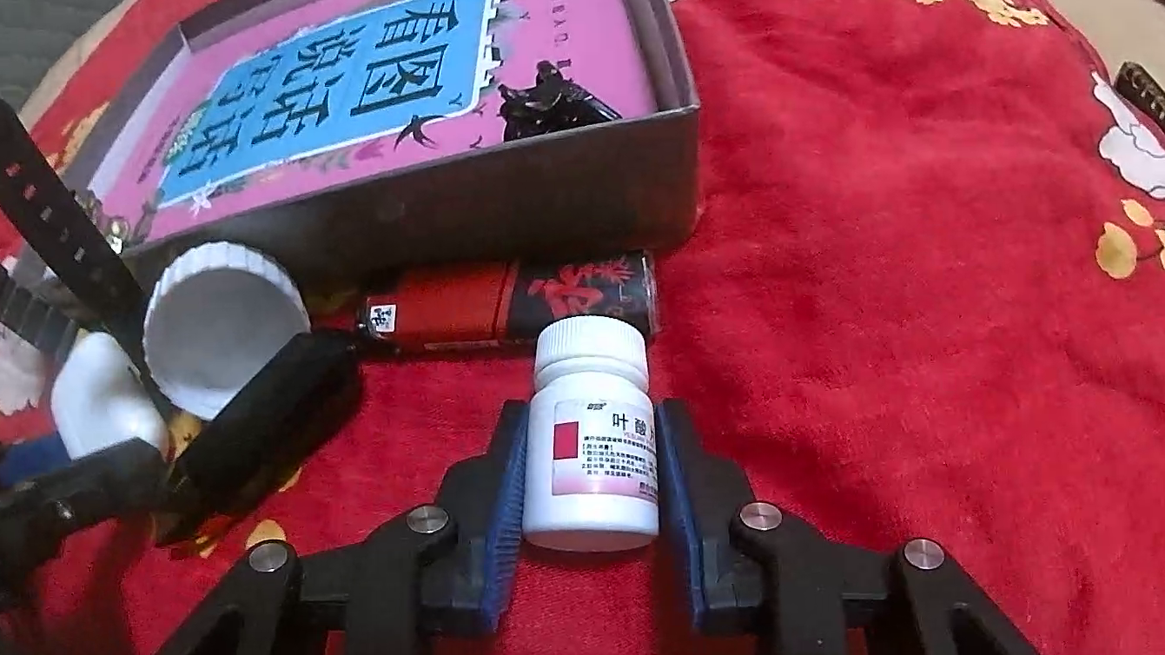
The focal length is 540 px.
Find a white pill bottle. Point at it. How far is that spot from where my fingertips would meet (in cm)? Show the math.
Where the fingertips would meet: at (602, 426), depth ≈ 12.9 cm
White pill bottle: at (592, 444), depth ≈ 9.5 cm
Forward = object depth - fingertip depth = 9.5 - 12.9 = -3.4 cm
Right of the fingertips ≈ -0.2 cm
Down from the fingertips ≈ -0.6 cm
Distance = √(forward² + right² + down²) = √((-3.4)² + (-0.2)² + (-0.6)²) = 3.5 cm
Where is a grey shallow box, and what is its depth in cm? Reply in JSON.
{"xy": [616, 186], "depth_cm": 12.5}
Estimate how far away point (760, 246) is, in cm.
13.2
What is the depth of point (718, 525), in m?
0.078
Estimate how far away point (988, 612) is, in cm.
4.9
